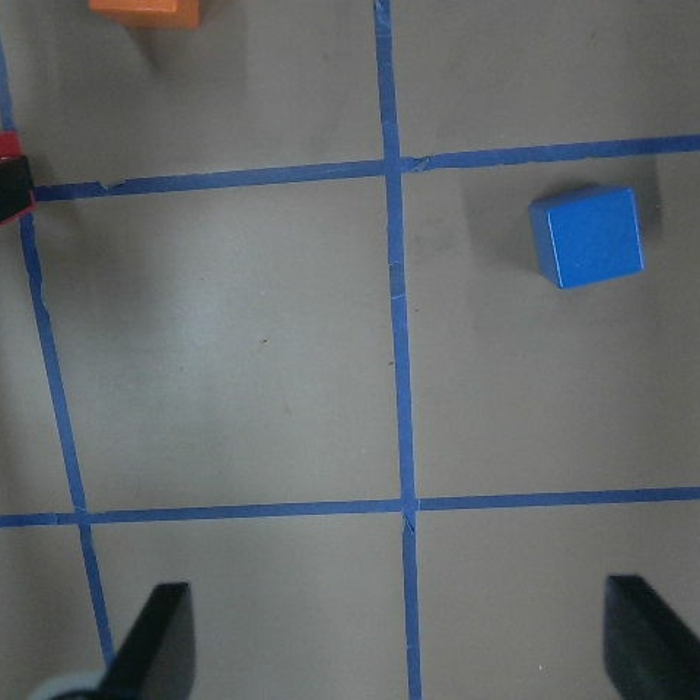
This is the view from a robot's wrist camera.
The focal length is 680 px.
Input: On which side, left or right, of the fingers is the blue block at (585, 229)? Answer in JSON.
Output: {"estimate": "right"}
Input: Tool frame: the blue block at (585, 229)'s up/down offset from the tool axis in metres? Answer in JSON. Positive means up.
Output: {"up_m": 0.104}
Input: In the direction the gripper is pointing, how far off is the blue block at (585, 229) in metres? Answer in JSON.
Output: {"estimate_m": 0.239}
